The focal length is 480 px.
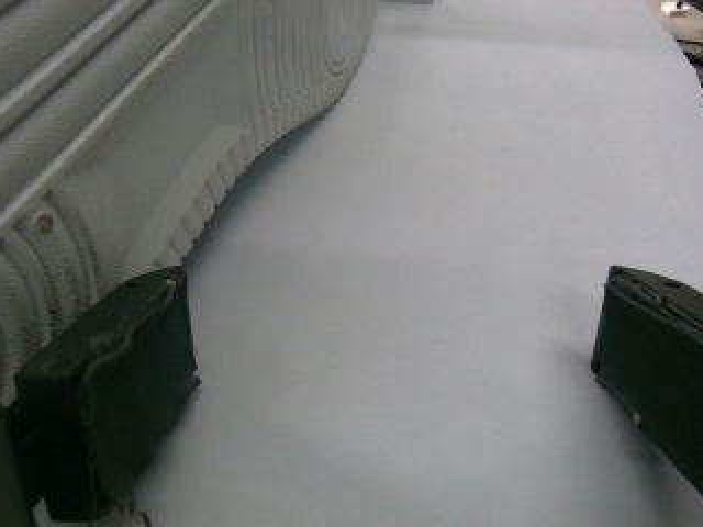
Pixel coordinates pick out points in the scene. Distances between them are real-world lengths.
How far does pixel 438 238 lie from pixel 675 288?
0.058 metres

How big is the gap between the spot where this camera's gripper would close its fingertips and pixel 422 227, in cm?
2.6

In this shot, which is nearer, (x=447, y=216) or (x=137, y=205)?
(x=137, y=205)

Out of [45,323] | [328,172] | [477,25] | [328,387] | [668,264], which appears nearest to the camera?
[45,323]

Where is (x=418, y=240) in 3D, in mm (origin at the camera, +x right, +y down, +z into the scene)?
(18, -6, 126)

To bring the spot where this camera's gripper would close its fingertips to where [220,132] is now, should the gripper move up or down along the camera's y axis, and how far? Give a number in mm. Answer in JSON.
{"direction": "up", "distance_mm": 38}

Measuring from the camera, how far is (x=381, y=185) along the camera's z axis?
14.1cm

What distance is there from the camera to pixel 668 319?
71mm

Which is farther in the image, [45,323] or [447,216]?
[447,216]

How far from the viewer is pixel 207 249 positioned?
0.411 ft

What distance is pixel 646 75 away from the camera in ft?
0.598

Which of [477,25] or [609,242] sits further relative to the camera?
[477,25]

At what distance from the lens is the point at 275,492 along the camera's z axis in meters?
0.085

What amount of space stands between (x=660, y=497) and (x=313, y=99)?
0.441ft

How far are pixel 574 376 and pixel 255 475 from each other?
2.64 inches

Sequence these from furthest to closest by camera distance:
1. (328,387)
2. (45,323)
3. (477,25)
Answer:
(477,25) > (328,387) > (45,323)

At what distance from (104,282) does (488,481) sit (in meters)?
0.076

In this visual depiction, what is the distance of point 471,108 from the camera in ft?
0.553

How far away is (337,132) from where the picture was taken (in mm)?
160

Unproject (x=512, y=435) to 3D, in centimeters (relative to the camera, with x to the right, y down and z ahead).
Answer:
(3.1, 3.3, 9.2)

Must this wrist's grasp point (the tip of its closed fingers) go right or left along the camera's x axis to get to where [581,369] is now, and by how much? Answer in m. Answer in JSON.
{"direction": "right", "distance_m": 0.040}

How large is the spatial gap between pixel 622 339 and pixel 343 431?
0.173 ft

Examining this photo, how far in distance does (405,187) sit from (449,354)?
56 millimetres

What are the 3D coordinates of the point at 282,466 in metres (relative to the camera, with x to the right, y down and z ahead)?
(-0.013, 0.038, 0.088)

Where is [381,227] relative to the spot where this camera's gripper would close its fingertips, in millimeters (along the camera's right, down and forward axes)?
(-1, -16, 17)

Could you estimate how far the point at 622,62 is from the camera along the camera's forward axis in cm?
19.0

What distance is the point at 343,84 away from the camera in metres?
0.173
